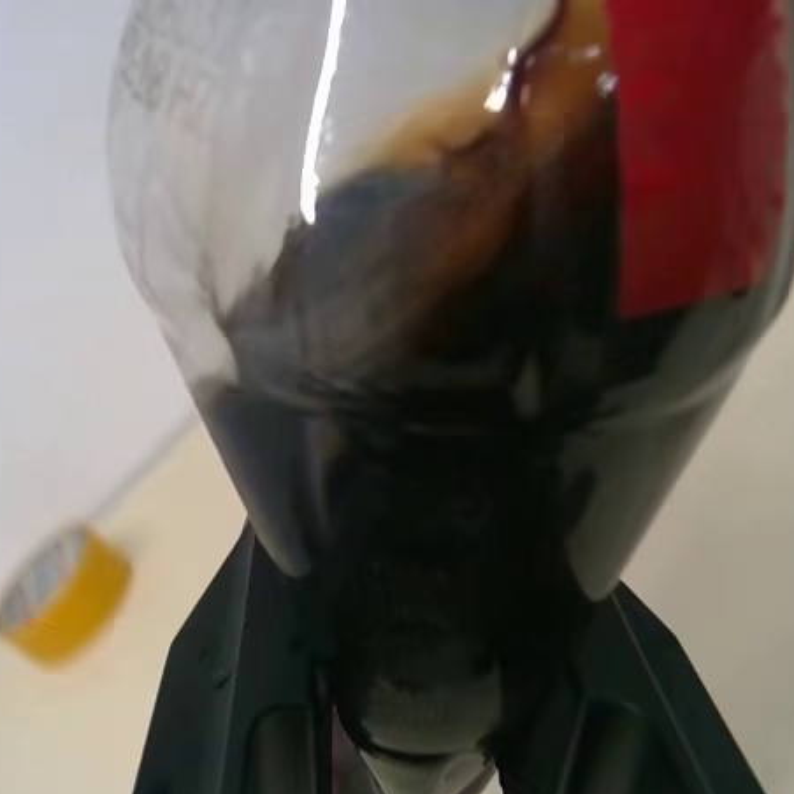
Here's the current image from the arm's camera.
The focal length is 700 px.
Between the yellow cap seen at (71, 587) and the bottle seen at (462, 253), what's closest to the camera? Tell me briefly. The bottle, I think.
Can you estimate how wide the yellow cap seen at (71, 587) actually is? Round it. Tell me briefly. It's about 0.08 metres across.
Between the yellow cap seen at (71, 587) and the bottle seen at (462, 253), what's the distance? Round it. Tell me briefly. approx 0.41 metres
